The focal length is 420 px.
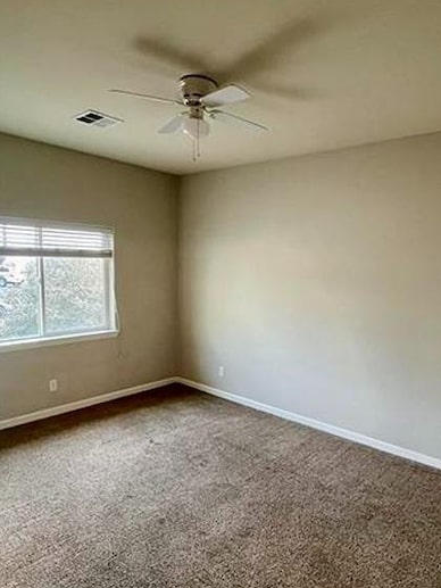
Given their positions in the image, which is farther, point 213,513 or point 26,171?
point 26,171

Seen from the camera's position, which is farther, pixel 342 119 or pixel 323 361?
pixel 323 361

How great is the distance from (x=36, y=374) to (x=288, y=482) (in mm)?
2623

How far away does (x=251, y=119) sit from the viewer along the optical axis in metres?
3.20

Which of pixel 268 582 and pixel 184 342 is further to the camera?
pixel 184 342

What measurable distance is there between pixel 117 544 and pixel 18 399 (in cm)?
220

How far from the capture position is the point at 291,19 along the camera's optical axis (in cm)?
191

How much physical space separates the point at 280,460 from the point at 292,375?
3.43ft

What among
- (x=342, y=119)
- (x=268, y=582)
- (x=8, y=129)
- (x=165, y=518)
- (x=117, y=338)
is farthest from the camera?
(x=117, y=338)

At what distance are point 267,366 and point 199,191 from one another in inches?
85.6

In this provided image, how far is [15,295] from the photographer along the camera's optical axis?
4065 millimetres

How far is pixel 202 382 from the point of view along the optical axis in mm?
5188

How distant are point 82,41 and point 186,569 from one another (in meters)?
2.68

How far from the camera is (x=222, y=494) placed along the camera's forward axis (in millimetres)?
2841

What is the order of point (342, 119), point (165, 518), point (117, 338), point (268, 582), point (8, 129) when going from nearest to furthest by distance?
point (268, 582), point (165, 518), point (342, 119), point (8, 129), point (117, 338)

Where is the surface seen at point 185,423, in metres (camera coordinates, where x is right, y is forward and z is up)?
(-0.33, 4.12, -1.28)

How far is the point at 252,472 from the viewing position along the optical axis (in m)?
3.14

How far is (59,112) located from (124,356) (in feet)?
8.68

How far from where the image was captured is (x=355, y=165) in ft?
12.1

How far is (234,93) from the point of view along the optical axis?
219 cm

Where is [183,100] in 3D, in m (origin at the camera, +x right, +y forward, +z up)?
(-0.21, 2.62, 1.14)

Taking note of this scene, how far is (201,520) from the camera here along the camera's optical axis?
2.55 m

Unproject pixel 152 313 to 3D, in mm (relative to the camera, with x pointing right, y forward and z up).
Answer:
(-803, 5182, -250)
